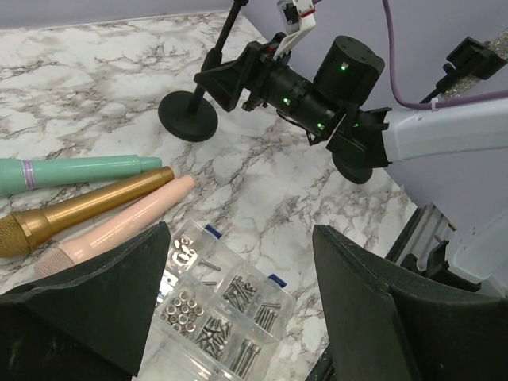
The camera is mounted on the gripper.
Would a block dropped immediately to the image-left of the pink microphone located at (140, 214) crowd the space between the pink microphone located at (140, 214) and the green microphone located at (20, 175)?
Answer: yes
After a horizontal flip of the image, would the green microphone located at (20, 175) sit on the left side of the pink microphone located at (140, 214)?
Answer: no
